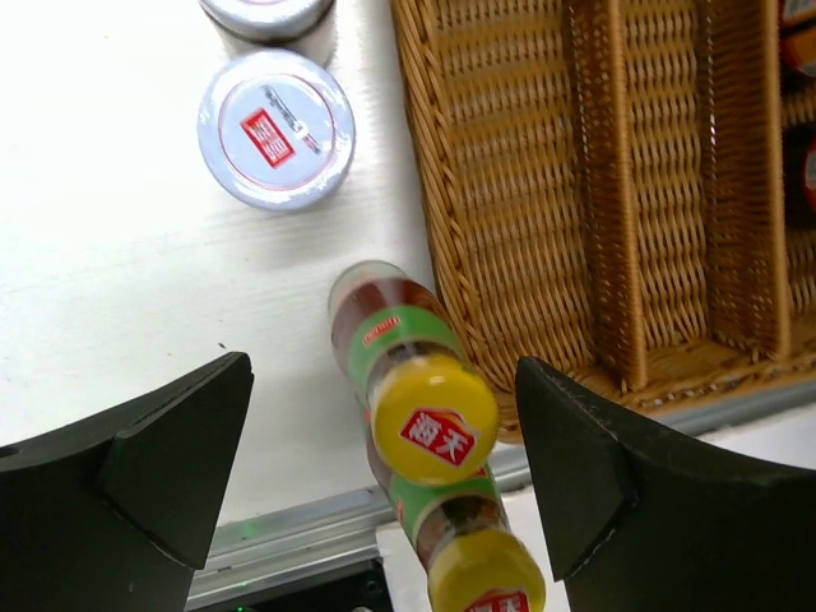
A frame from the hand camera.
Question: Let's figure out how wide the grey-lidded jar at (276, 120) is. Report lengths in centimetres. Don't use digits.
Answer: six centimetres

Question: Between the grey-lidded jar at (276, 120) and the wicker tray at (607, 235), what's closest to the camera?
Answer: the grey-lidded jar

